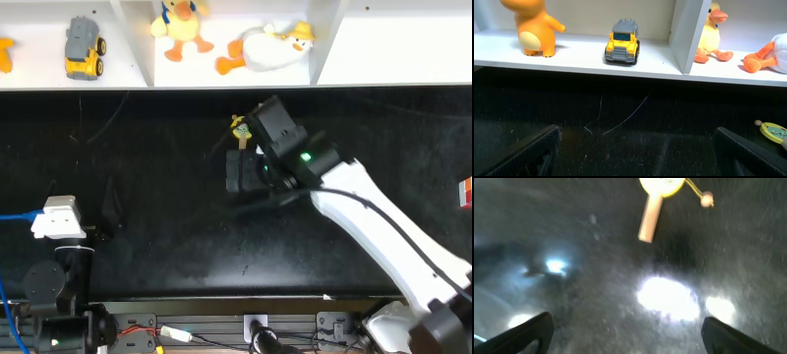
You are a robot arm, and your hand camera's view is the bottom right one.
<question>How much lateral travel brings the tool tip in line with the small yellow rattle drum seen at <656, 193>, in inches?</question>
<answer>The horizontal offset in the image from the tool tip to the small yellow rattle drum seen at <656, 193> is 1.0in right.</answer>
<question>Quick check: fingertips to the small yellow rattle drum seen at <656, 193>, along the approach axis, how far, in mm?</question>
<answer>Projected onto the approach axis, the distance from the fingertips to the small yellow rattle drum seen at <656, 193> comes to 115mm.</answer>
